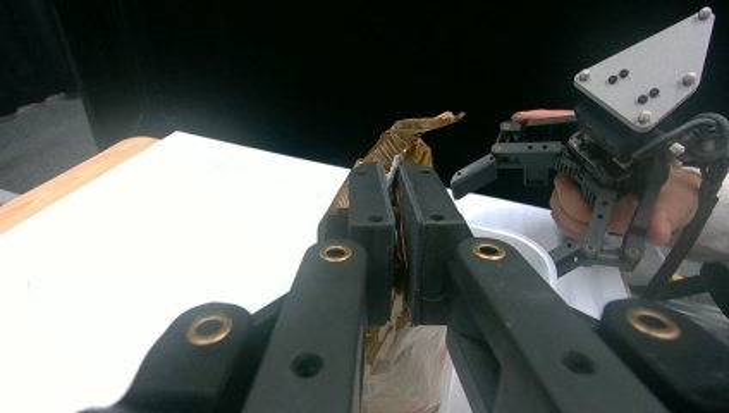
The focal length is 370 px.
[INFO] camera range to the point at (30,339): 23 centimeters.
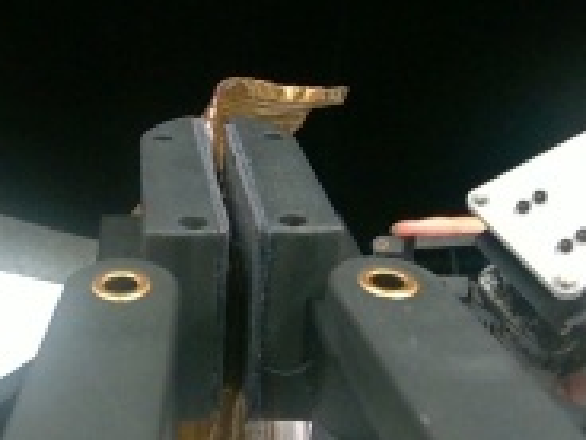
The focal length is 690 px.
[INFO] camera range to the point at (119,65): 112 centimeters.
